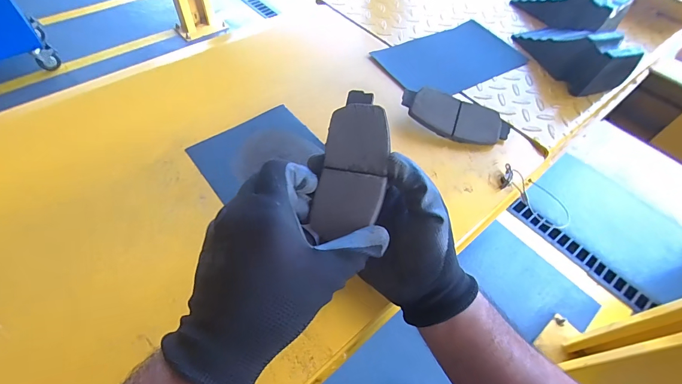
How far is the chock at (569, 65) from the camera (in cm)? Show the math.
Endpoints: (519, 45), (643, 50)
Actual size ≈ 19.6 cm
Size in the image = √((643 - 519)² + (50 - 45)²) = 124 px
Focal length ≈ 340 px
Distance from the camera = focal length × actual size / size in the image = 340 × 19.6 / 124 = 53.7 cm
